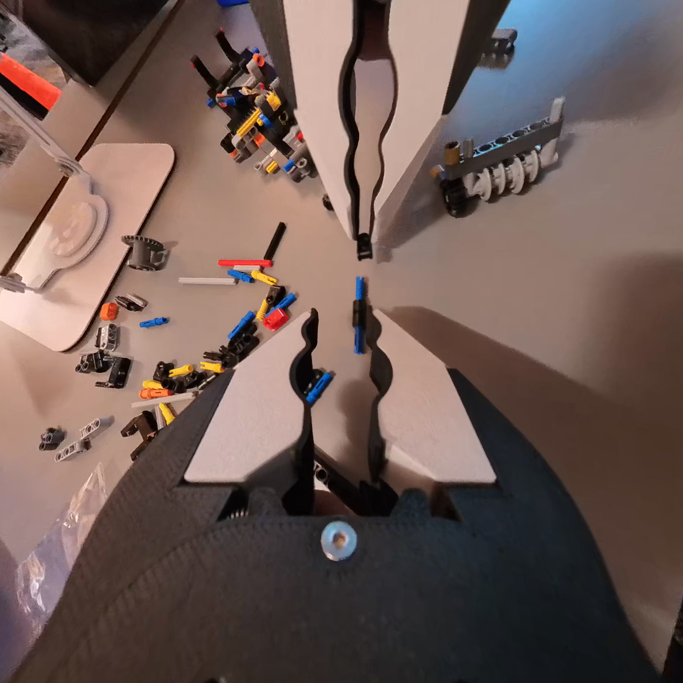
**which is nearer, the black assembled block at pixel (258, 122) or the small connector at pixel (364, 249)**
The small connector.

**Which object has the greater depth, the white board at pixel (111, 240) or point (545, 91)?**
The white board at pixel (111, 240).

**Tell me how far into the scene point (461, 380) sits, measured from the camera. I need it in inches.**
~3.5 in.

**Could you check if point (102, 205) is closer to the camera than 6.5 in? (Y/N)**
N.

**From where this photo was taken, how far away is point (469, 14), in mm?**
~93 mm.

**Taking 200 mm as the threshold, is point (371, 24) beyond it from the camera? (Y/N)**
N.

